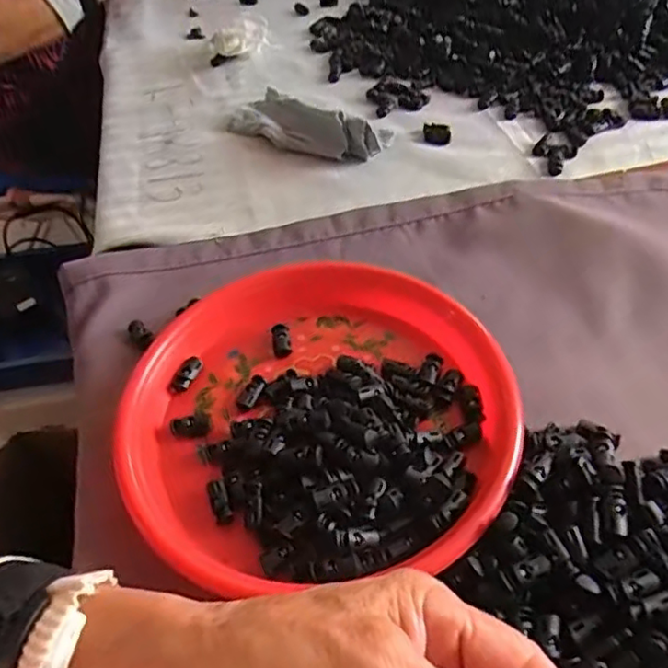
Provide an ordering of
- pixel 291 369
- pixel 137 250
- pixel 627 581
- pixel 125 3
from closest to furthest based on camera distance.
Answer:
1. pixel 627 581
2. pixel 291 369
3. pixel 137 250
4. pixel 125 3

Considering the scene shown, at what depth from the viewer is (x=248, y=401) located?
426 millimetres

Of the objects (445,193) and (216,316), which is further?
(445,193)

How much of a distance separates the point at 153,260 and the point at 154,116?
0.892ft

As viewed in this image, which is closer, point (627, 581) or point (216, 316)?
point (627, 581)

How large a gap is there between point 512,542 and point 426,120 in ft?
1.53

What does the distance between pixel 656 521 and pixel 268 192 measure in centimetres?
43.3

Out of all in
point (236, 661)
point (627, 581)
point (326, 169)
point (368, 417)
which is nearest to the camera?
point (236, 661)

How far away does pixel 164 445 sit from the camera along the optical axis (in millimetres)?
415

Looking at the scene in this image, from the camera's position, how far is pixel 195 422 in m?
0.42

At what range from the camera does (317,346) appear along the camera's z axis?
462 millimetres

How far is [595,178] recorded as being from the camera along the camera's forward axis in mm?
575

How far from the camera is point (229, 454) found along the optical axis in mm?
397

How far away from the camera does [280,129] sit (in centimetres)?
64.7

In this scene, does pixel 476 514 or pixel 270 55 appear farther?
pixel 270 55

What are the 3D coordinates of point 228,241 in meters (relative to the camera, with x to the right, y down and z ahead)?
(-0.095, -0.083, 0.550)

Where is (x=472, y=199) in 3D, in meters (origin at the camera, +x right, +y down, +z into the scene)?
(0.126, -0.123, 0.555)

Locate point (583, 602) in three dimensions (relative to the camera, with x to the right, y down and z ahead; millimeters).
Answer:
(128, 138, 313)

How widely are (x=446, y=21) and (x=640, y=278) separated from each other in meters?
0.44

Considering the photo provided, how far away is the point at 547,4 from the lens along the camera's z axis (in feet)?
2.37

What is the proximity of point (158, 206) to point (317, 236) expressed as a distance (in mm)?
172

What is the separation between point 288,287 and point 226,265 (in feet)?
0.28

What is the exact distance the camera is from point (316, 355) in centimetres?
45.7
